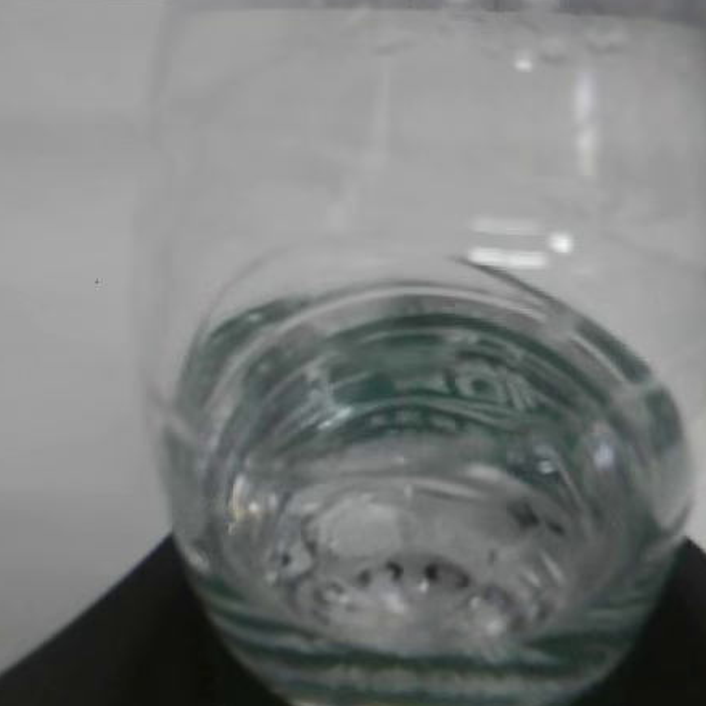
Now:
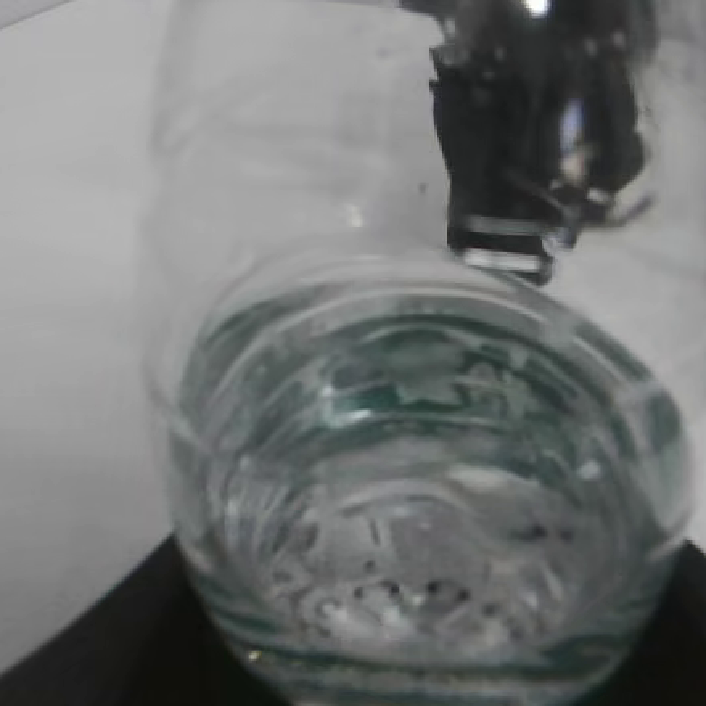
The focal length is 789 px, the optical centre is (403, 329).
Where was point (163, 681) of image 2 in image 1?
on the gripper
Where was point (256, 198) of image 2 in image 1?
[106, 213]
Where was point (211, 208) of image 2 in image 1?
[57, 228]
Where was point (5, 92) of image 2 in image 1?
out of view
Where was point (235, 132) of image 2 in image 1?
[82, 147]
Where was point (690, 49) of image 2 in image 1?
[540, 24]
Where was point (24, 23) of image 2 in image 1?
out of view
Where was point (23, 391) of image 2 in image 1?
out of view
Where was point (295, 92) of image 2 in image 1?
[145, 100]
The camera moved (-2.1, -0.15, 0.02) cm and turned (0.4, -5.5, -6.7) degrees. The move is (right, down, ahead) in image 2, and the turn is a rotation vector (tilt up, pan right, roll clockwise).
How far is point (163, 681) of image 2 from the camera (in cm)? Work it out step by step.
Match in image 1: it moves with the camera, so can't triangulate
Depth by eye ≈ 8.7 cm
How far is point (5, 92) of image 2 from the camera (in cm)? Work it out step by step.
Match in image 1: out of view, so can't triangulate
Depth by eye ≈ 41.8 cm
